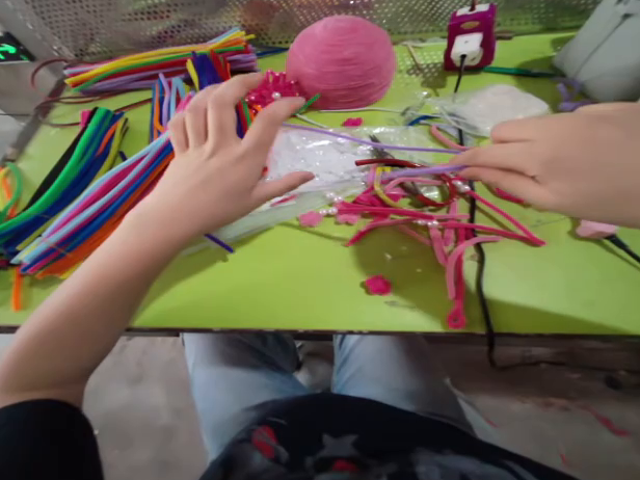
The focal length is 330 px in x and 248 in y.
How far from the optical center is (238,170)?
0.224 metres

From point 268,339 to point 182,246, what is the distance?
604 mm

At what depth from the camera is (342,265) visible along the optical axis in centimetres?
34.5

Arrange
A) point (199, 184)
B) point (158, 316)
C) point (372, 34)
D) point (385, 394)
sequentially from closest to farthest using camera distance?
point (199, 184) < point (158, 316) < point (372, 34) < point (385, 394)

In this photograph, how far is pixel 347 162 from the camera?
408mm

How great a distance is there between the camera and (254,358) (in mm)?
588

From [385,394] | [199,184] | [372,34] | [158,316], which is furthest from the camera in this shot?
[385,394]

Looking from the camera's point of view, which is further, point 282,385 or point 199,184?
point 282,385

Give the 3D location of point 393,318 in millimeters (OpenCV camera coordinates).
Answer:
(68, 97, 322)

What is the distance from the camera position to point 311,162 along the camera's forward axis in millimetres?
404

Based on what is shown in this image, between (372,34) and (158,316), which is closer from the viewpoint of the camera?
(158,316)

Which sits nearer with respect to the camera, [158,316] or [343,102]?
[158,316]

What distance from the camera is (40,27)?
0.459 meters

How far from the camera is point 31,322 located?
8.91 inches

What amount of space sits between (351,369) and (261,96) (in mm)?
578

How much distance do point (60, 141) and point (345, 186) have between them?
1.510 ft

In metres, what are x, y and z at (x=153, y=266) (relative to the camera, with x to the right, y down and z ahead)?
(-0.120, 0.025, 0.226)

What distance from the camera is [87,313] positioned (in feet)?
0.714

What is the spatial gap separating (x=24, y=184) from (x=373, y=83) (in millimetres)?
521

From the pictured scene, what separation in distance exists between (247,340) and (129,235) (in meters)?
0.478

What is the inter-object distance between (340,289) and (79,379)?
23.6cm

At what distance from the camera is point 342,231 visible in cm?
36.5

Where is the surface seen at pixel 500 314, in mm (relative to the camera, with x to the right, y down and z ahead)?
(162, 88, 319)
